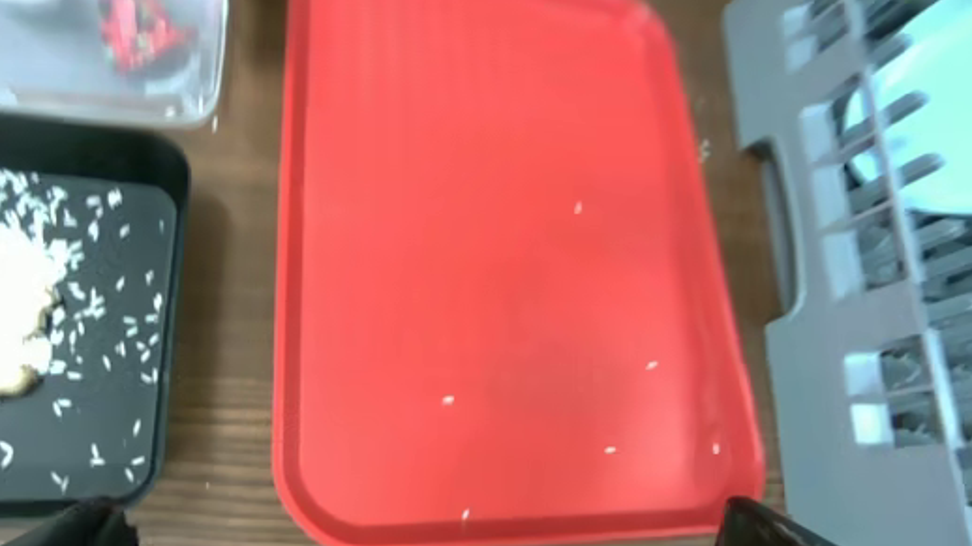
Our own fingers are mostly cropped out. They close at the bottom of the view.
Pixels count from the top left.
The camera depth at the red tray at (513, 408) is 353 mm.
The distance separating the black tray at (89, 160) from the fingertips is 302 mm.
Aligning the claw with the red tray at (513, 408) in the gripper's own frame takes 51 mm right and 132 mm down.
